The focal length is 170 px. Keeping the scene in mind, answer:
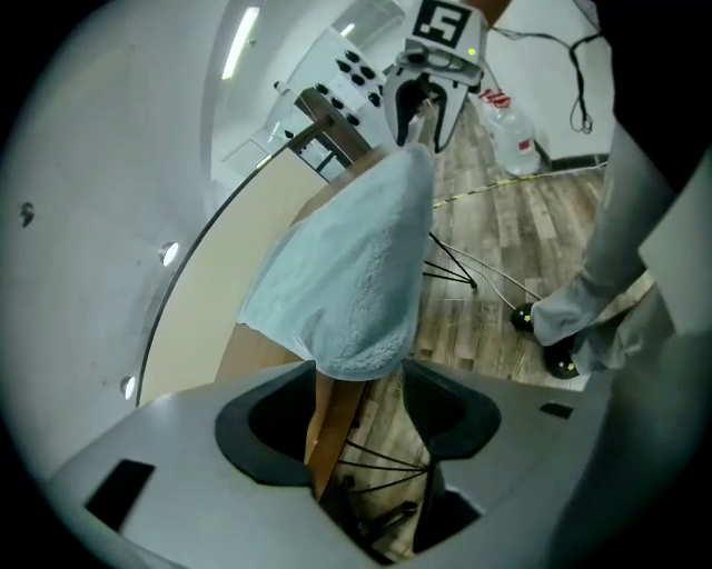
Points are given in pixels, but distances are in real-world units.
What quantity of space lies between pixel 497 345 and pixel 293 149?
133.3 centimetres

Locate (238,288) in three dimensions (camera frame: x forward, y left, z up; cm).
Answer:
(52.2, 43.2, -1.9)

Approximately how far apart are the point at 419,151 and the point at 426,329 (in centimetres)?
76.9

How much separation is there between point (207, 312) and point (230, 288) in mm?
117

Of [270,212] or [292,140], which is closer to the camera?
[270,212]

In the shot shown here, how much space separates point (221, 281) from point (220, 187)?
3.04 meters

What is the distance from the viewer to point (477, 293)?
693 mm

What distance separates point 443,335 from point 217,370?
0.93 metres

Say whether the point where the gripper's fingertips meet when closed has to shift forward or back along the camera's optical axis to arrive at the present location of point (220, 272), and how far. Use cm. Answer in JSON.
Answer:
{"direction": "forward", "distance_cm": 37.2}

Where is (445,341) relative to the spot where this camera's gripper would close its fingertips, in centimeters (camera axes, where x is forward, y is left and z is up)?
(58.4, -38.1, -21.5)

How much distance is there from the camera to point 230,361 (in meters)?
0.35

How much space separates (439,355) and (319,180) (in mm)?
1015

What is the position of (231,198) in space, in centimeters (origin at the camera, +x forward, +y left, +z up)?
(50.4, 48.4, 32.1)

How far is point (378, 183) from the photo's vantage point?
0.22 meters

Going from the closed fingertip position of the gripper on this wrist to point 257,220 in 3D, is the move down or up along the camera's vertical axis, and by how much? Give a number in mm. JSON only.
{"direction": "up", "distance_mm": 296}

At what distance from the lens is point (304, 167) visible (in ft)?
2.29

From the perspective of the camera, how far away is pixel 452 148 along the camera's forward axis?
144.3 centimetres

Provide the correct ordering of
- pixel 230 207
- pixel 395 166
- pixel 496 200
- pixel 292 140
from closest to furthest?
pixel 395 166 → pixel 230 207 → pixel 292 140 → pixel 496 200

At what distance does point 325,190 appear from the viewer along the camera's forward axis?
516 mm

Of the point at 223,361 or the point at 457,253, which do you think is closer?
the point at 223,361

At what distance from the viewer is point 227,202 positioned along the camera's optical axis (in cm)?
49.5

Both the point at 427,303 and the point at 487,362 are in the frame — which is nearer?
the point at 487,362

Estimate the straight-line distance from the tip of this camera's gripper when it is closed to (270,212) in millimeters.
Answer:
702

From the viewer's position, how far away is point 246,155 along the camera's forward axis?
249.0cm

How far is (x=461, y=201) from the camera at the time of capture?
101.4cm

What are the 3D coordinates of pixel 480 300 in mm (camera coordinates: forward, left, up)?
(672, -548, -81)

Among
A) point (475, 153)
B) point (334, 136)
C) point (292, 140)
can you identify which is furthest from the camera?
point (475, 153)
